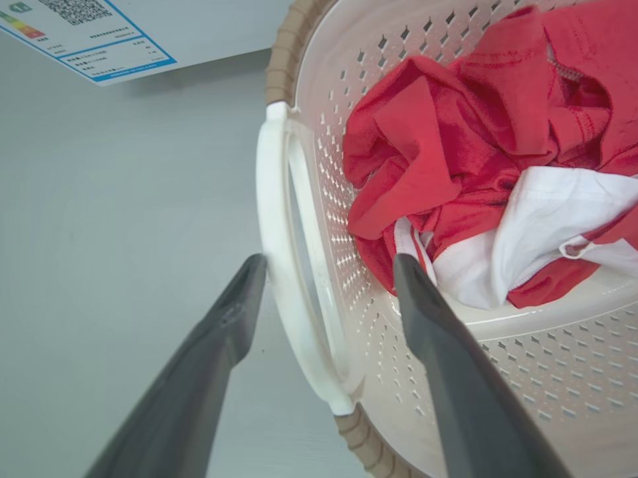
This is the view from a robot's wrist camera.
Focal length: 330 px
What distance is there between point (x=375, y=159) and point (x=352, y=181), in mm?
approx 22 mm

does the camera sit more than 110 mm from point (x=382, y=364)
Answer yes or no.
Yes

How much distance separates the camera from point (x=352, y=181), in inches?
9.0 in, roughly.

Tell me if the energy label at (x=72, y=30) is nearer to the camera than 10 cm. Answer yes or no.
No

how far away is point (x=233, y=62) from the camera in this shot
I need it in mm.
That's 288 mm.

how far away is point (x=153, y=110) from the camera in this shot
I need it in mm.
295 mm, roughly.

